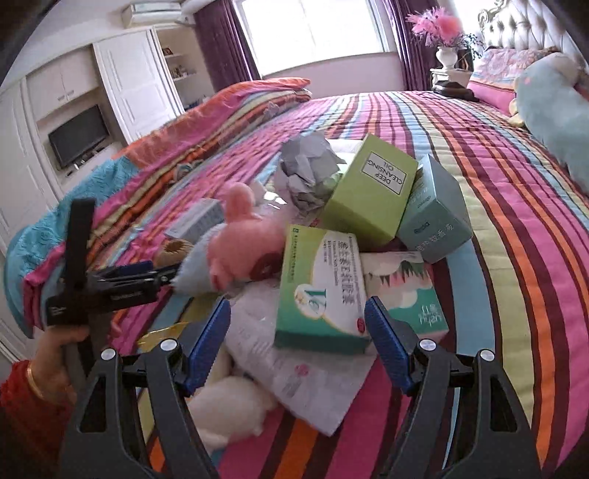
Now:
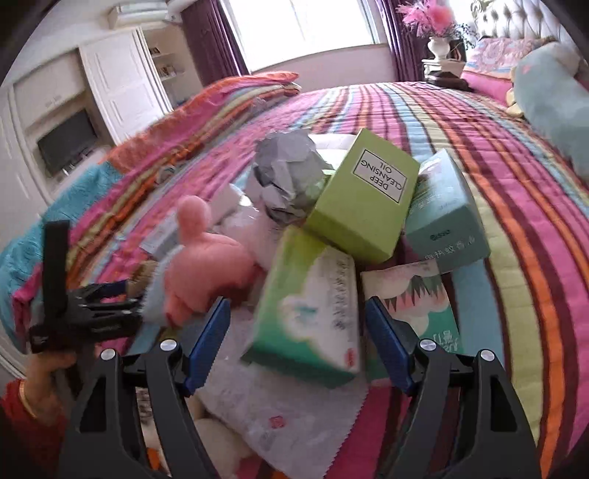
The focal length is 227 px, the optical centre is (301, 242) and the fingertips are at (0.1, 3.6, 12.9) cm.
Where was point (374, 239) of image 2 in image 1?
[380, 224]
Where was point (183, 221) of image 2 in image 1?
[233, 201]
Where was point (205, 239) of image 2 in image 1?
[248, 217]
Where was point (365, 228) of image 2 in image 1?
[372, 214]
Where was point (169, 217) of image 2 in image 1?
[191, 209]
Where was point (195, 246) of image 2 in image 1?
[238, 223]
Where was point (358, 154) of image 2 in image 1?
[365, 155]
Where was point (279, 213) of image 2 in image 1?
[302, 202]
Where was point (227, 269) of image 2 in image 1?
[265, 243]
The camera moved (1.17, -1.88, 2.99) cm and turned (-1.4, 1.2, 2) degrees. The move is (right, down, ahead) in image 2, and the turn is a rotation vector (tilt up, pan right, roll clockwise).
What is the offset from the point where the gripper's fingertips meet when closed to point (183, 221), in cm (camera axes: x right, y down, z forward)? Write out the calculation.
Same point in image 1: (233, 201)
Lens distortion: too large to triangulate
Estimated depth ≈ 14.1 cm
Right of the camera ≈ -8.1 cm
Down from the camera ≈ -1.4 cm
Offset = (right, down, depth) − fingertips = (-8.1, -1.4, 14.1) − (0.1, 3.6, 12.9) = (-8.2, -5.0, 1.2) cm
Between the fingers? no
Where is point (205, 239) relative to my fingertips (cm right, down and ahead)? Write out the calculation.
Same point in image 1: (248, 217)
Lens distortion: too large to triangulate
Estimated depth ≈ 14.0 cm
Right of the camera ≈ -6.3 cm
Down from the camera ≈ -0.2 cm
Offset = (right, down, depth) − fingertips = (-6.3, -0.2, 14.0) − (0.1, 3.6, 12.9) = (-6.4, -3.8, 1.1) cm
Between the fingers? no
